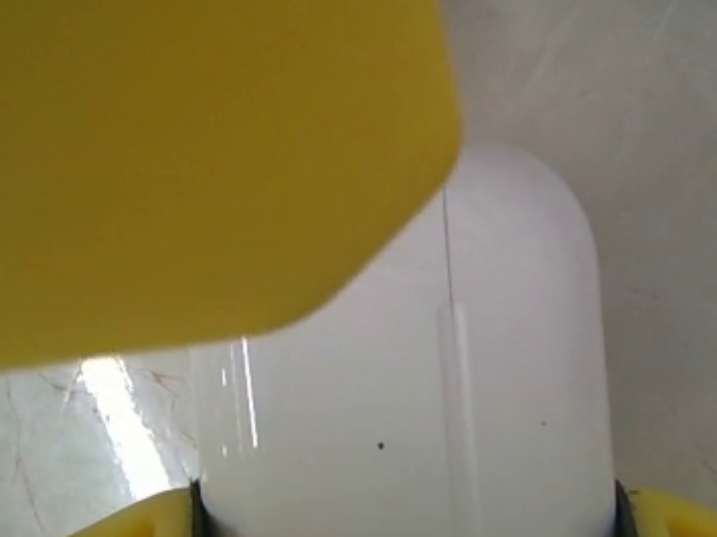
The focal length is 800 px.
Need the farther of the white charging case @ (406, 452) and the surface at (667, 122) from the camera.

The surface at (667, 122)

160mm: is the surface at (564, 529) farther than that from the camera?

No

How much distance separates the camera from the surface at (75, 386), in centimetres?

14cm

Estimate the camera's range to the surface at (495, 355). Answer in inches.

3in

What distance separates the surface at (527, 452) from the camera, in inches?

3in

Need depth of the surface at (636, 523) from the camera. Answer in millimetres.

82mm

